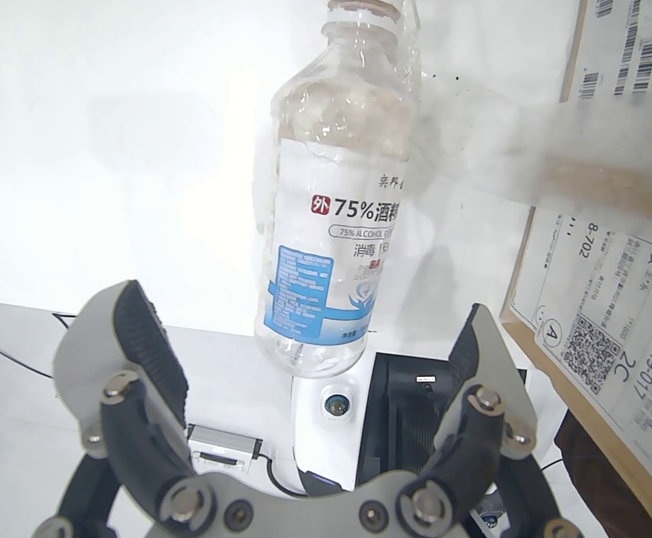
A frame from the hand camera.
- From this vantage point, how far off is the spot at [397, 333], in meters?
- Around 0.233 m.
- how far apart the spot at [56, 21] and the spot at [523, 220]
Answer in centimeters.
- Around 28.6 cm.
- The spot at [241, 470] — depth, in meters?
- Around 1.102 m.
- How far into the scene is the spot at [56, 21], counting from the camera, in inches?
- Around 6.0 in.
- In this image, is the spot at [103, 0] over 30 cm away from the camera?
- No.
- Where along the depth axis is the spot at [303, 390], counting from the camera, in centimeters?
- Around 61.5 cm.
